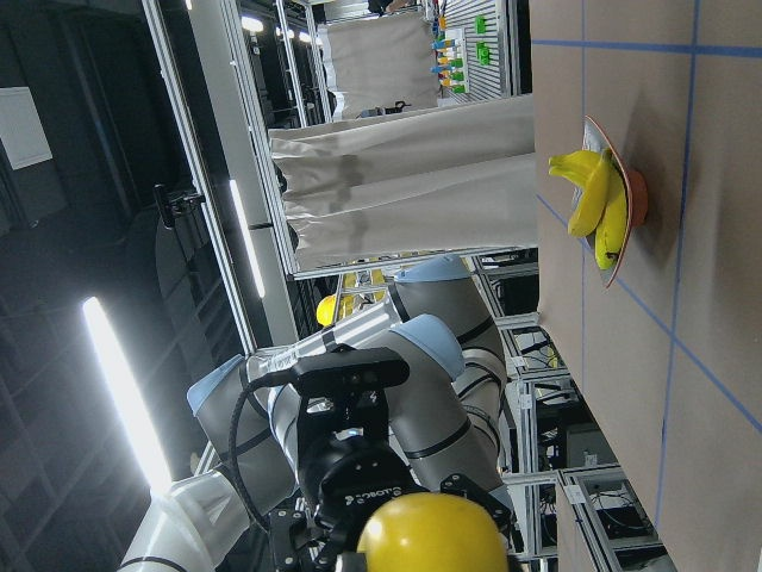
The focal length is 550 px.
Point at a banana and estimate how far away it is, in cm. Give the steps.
Position in the image: (610, 232)
Edge pixels: (604, 269), (619, 175)
Size in pixels = sqrt((619 - 604)^2 + (269 - 175)^2) = 95 px
Actual size: about 14.8 cm
Depth = focal length * actual size / size in pixels = 550 * 14.8 / 95 = 85.7 cm
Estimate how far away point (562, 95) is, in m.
1.196
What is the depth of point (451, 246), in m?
2.075
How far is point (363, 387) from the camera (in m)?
0.403
